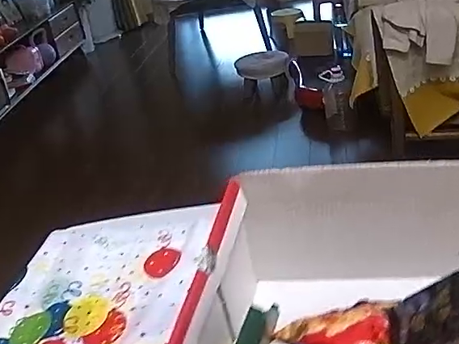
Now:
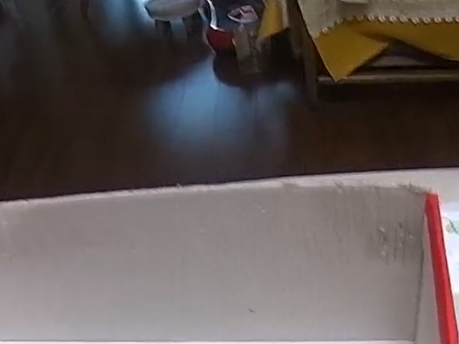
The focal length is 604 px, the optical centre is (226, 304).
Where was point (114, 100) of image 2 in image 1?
[211, 151]
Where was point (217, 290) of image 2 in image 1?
[440, 236]
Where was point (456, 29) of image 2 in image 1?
out of view
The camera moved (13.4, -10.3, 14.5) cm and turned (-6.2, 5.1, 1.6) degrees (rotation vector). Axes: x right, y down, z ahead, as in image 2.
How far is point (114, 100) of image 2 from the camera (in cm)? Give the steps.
In image 1: (211, 151)
Lens distortion: too large to triangulate
Depth ≈ 223.4 cm
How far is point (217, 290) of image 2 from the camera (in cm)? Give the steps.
In image 1: (440, 236)
Lens distortion: too large to triangulate
Depth ≈ 32.7 cm
